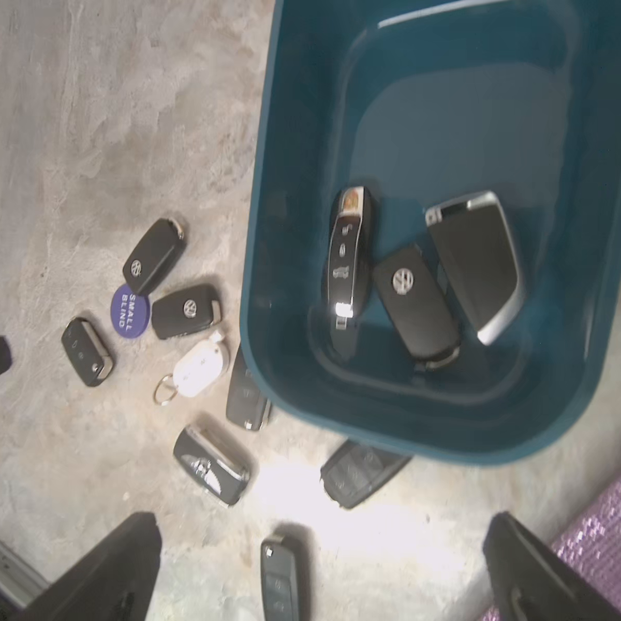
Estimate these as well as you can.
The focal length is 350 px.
> In the image, going from the teal storage box at <455, 107> to the car key, is the direction up or down?
down
> Is the car key too wide for gripper fingers that max out at 5 centimeters? Return a boolean.
false
> State which way the car key must move sideways for it to be horizontally centred in the photo.
left
